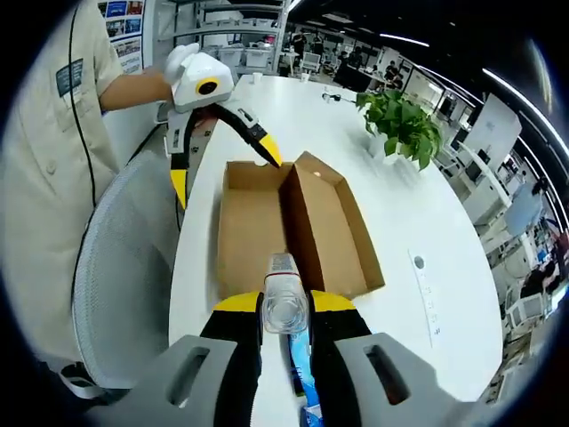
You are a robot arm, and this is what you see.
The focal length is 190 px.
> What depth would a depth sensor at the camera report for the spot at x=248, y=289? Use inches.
12in
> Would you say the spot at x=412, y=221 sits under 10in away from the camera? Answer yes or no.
no
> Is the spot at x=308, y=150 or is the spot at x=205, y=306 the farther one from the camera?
the spot at x=308, y=150
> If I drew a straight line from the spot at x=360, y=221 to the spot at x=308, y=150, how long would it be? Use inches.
13in
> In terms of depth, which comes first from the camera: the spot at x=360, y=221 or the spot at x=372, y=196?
the spot at x=360, y=221
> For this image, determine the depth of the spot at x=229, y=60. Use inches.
64in
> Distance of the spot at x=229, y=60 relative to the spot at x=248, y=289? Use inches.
94in
